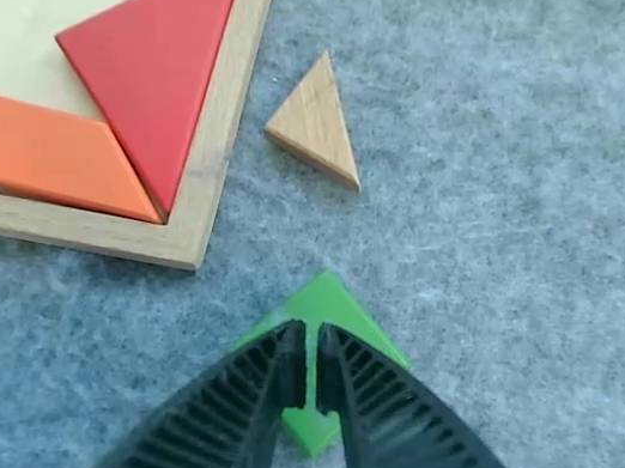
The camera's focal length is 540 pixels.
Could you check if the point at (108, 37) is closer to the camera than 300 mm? yes
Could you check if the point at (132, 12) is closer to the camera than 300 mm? yes
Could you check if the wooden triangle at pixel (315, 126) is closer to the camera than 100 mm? no
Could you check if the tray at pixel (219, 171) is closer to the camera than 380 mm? yes
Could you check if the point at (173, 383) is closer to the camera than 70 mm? no
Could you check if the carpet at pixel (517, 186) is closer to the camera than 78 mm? no
